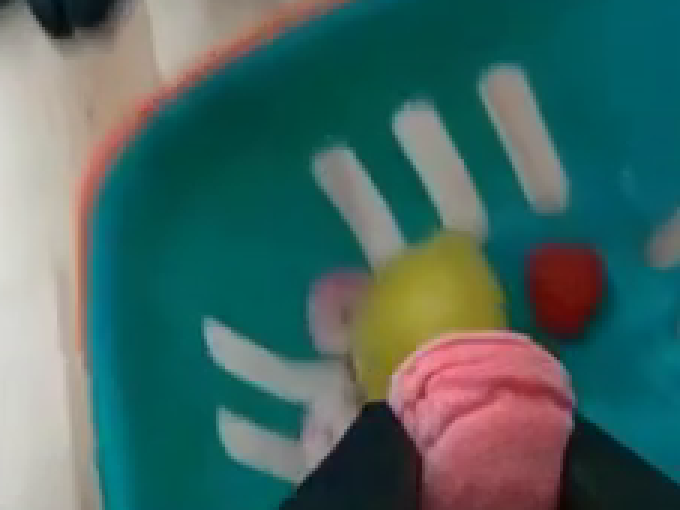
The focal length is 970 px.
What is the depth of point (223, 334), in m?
0.258
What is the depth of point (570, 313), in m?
0.273
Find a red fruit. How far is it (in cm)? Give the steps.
Position in the image: (564, 265)
Endpoints: (566, 244), (566, 337)
Apparent size = 337 − 244 = 93 px
Actual size ≈ 2.6 cm
Distance from the camera = focal length × actual size / apparent size = 970 × 2.6 / 93 = 27.1 cm
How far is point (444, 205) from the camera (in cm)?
29.6
